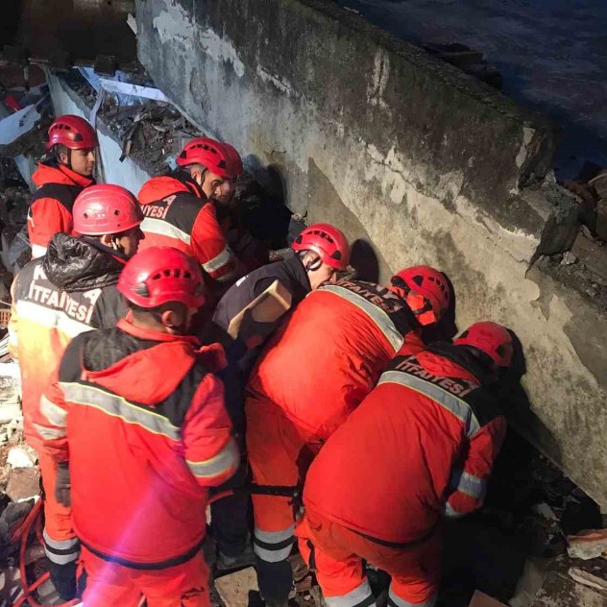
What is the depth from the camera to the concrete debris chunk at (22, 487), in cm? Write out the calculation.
Edges: (5, 487), (40, 487)
True size across the line of sight ≈ 24.8 cm
Apparent size = 40 - 5 = 35 px
Focal length ≈ 600 px
Depth = focal length × true size / apparent size = 600 × 24.8 / 35 = 425.1 cm
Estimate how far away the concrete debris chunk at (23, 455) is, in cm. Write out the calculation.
Edges: (6, 457), (36, 457)
True size across the line of sight ≈ 22.4 cm
Apparent size = 36 - 6 = 30 px
Depth = focal length × true size / apparent size = 600 × 22.4 / 30 = 448.0 cm
